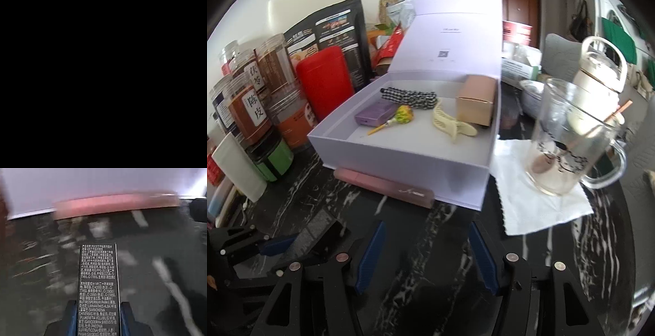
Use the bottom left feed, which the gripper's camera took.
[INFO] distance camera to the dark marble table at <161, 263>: 16 cm.
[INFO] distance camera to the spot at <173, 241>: 17 cm.
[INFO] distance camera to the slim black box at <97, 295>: 12 cm.
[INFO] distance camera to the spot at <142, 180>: 18 cm.
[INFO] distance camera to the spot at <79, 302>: 11 cm.
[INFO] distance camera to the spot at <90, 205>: 18 cm.
